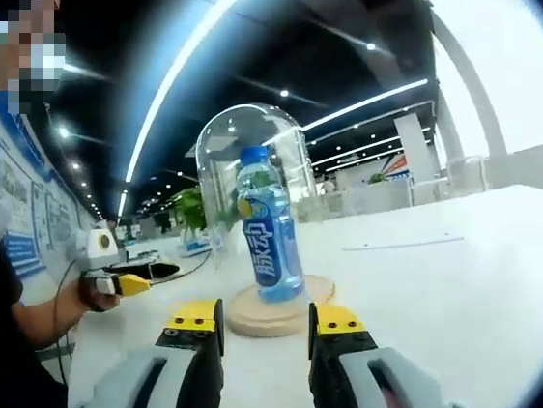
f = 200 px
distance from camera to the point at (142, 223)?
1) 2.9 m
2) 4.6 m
2
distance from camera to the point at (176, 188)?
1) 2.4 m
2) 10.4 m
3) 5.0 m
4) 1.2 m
3
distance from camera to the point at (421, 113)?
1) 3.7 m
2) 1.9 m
1
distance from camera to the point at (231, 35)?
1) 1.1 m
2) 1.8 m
2
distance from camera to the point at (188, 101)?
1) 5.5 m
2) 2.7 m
2
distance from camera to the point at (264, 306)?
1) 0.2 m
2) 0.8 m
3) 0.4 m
1
